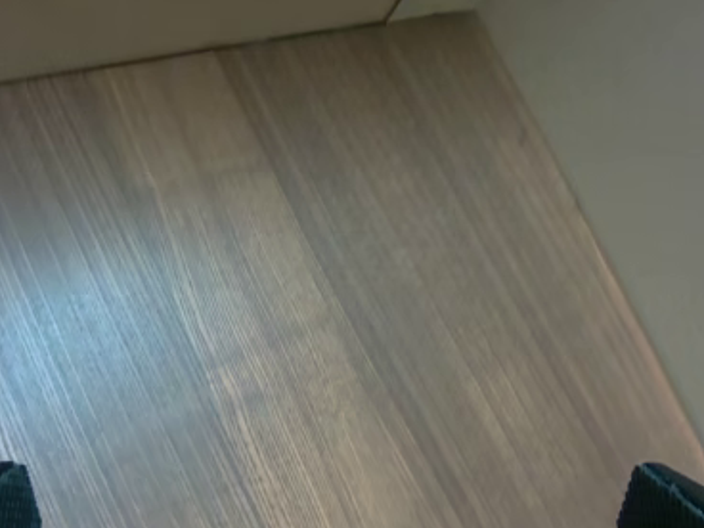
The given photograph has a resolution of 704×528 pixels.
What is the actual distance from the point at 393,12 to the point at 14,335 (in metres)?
0.415

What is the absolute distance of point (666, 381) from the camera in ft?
1.857

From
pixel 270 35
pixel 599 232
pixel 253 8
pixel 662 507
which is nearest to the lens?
pixel 662 507

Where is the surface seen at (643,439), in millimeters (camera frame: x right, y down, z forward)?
(249, 150, 533)

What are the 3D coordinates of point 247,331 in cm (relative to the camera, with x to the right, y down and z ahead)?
(-7.3, 4.7, 43.1)

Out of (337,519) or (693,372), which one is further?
(693,372)

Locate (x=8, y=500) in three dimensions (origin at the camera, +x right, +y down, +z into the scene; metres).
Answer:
(-0.049, 0.034, 0.086)

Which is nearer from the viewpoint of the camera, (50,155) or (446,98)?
(50,155)

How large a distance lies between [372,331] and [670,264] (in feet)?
0.901

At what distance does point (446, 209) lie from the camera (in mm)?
534

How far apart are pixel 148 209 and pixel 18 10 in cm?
14.4

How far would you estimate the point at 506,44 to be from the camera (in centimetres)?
62.0

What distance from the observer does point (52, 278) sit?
0.392m

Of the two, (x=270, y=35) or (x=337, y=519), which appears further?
(x=270, y=35)

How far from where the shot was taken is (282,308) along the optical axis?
44.6 centimetres

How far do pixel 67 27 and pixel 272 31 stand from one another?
0.169 metres

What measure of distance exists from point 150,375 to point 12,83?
226mm

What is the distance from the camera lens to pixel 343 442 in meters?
0.431

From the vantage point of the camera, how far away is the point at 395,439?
17.55 inches

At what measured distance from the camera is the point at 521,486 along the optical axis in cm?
47.2

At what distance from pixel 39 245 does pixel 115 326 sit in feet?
0.236

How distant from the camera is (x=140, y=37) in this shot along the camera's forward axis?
0.444 metres

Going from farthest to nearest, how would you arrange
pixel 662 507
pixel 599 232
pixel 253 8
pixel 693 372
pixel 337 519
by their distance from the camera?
pixel 599 232, pixel 693 372, pixel 253 8, pixel 337 519, pixel 662 507
